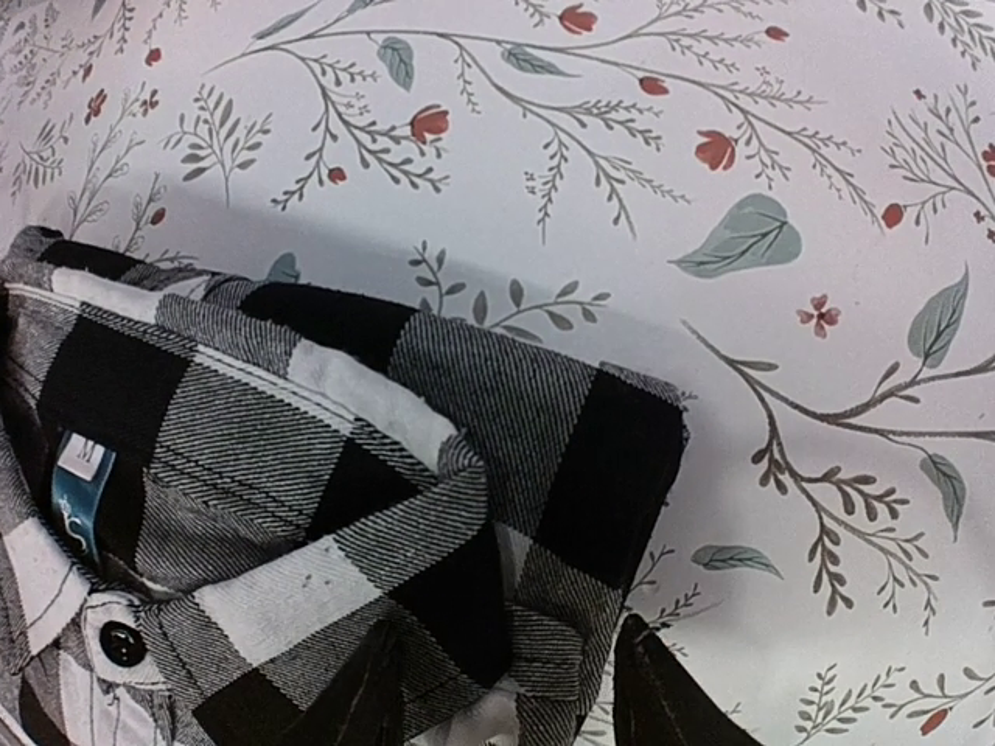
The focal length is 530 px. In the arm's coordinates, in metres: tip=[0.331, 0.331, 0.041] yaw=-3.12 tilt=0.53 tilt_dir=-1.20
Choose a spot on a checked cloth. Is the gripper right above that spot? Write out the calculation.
Checked cloth: at (344, 462)
Spot straight below the gripper: (507, 641)
Offset right in the picture ≈ -0.031 m
Offset up in the picture ≈ 0.036 m
Picture right, in the arm's axes = (cos(yaw), sin(yaw)) = (cos(-3.12), sin(-3.12)) = (-1.000, -0.022)
Picture up, in the arm's axes = (-sin(yaw), cos(yaw)) = (0.022, -1.000)
Move = offset right × picture right + offset up × picture up = -0.031 × (-1.000, -0.022) + 0.036 × (0.022, -1.000) = (0.032, -0.035) m
Target = tip + move = (0.331, 0.331) + (0.032, -0.035) = (0.363, 0.296) m
Length of the move = √(0.032² + (-0.035)²) = 0.047 m
Lined up (within 0.02 m)? 0.047 ≥ 0.02, so no
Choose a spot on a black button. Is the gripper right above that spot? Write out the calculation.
Black button: at (122, 644)
Spot straight below the gripper: (507, 641)
Offset right in the picture ≈ -0.090 m
Offset up in the picture ≈ -0.011 m
Picture right, in the arm's axes = (cos(yaw), sin(yaw)) = (cos(-3.12), sin(-3.12)) = (-1.000, -0.022)
Picture up, in the arm's axes = (-sin(yaw), cos(yaw)) = (0.022, -1.000)
Move = offset right × picture right + offset up × picture up = -0.090 × (-1.000, -0.022) + (-0.011) × (0.022, -1.000) = (0.090, 0.013) m
Target = tip + move = (0.331, 0.331) + (0.090, 0.013) = (0.421, 0.344) m
Length of the move = √(0.090² + 0.013²) = 0.091 m
Lined up (within 0.02 m)? 0.091 ≥ 0.02, so no
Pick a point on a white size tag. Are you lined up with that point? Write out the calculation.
White size tag: at (81, 459)
Spot straight below the gripper: (507, 641)
Offset right in the picture ≈ -0.098 m
Offset up in the picture ≈ 0.034 m
Picture right, in the arm's axes = (cos(yaw), sin(yaw)) = (cos(-3.12), sin(-3.12)) = (-1.000, -0.022)
Picture up, in the arm's axes = (-sin(yaw), cos(yaw)) = (0.022, -1.000)
Move = offset right × picture right + offset up × picture up = -0.098 × (-1.000, -0.022) + 0.034 × (0.022, -1.000) = (0.099, -0.032) m
Target = tip + move = (0.331, 0.331) + (0.099, -0.032) = (0.430, 0.299) m
Length of the move = √(0.099² + (-0.032)²) = 0.104 m
Lined up (within 0.02 m)? 0.104 ≥ 0.02, so no
